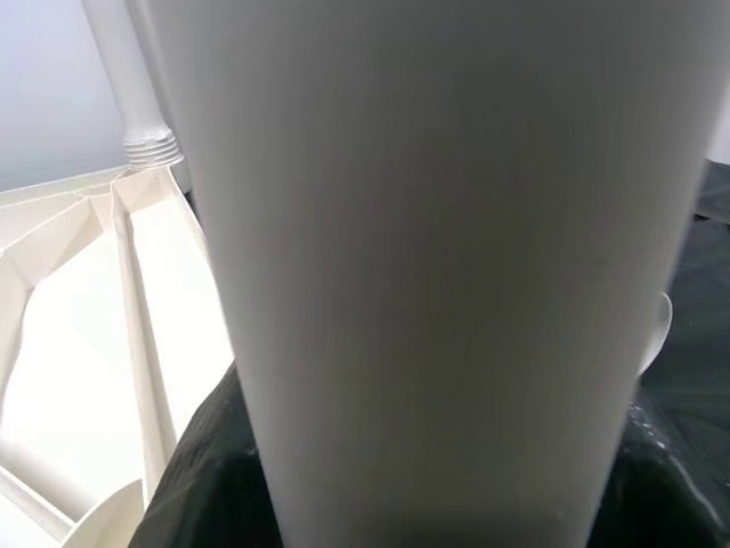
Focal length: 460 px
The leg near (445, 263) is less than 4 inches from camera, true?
yes

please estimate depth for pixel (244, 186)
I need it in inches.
2 inches

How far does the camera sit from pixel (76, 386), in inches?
10 inches

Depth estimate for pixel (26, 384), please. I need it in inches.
10 inches

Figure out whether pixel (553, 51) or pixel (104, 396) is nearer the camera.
pixel (553, 51)

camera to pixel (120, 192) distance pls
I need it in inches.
19 inches

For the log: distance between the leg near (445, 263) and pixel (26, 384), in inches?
12 inches

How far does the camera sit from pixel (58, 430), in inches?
9 inches

